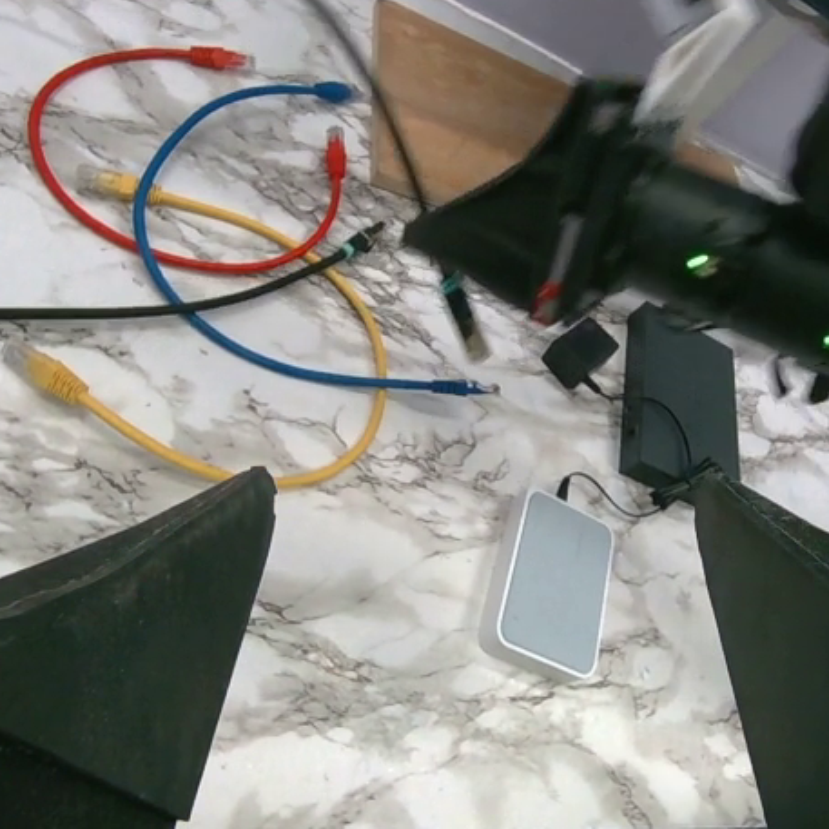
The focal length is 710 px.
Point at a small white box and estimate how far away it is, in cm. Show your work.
Pixel: (550, 583)
Opposite edges: (532, 672), (567, 502)
Size in the image = √((567 - 532)² + (672 - 502)²) = 174 px
True size ≈ 10.7 cm
Depth = focal length × true size / size in the image = 710 × 10.7 / 174 = 43.7 cm
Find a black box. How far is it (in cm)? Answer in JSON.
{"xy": [679, 394], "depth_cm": 56.3}
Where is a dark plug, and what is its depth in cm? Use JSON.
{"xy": [461, 316], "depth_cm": 35.3}
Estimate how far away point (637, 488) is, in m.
0.530
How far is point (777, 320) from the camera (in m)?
0.267
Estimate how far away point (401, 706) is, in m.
0.369
